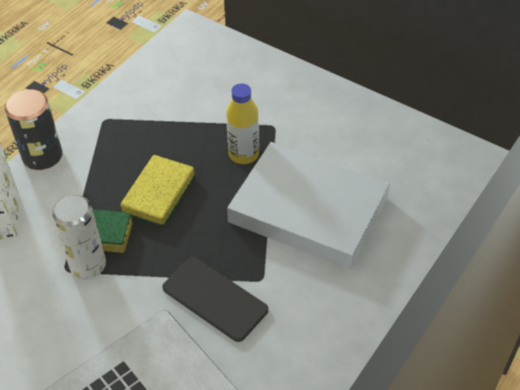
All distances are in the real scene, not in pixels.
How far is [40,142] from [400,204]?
0.566 meters

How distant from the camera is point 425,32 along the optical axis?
4.874 ft

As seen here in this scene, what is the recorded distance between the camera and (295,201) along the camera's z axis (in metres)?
1.263

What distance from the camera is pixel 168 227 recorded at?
1.280 m

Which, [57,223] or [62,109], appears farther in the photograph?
[62,109]

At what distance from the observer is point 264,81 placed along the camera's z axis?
1483 mm

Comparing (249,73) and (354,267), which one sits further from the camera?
(249,73)

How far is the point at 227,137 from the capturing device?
4.400 feet

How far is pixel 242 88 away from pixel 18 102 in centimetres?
34.2

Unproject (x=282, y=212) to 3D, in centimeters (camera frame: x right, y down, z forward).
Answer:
(3.3, 2.6, 125.0)

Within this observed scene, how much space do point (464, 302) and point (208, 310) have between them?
0.568 meters

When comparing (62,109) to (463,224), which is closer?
(463,224)

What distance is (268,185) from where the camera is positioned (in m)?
1.284

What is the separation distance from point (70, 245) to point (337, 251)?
0.374 metres

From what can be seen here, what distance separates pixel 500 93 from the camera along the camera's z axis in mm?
1479

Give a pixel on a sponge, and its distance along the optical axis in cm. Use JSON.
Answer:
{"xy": [158, 190], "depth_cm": 129.5}

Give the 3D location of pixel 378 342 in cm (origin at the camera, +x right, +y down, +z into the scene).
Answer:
(16.1, 20.1, 115.1)

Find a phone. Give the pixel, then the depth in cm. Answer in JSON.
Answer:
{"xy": [215, 299], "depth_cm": 118.8}

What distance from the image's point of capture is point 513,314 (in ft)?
4.069
